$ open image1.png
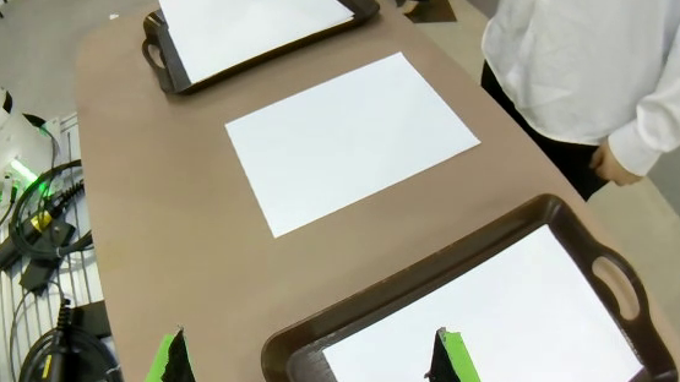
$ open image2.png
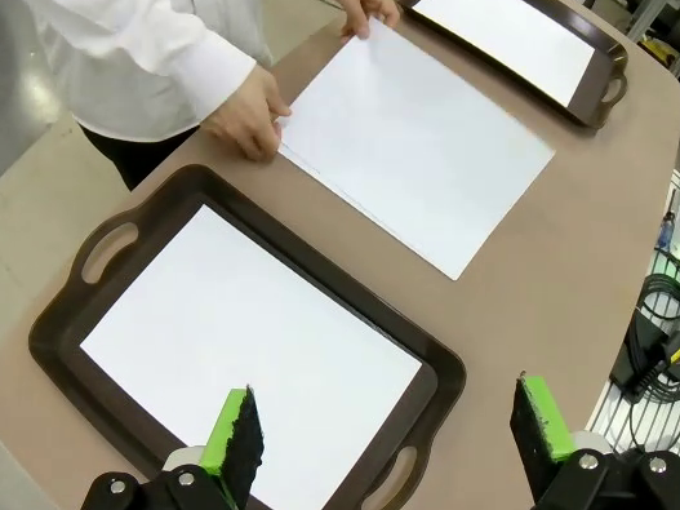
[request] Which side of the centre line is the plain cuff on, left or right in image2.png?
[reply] Left.
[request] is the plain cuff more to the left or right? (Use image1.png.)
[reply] Right.
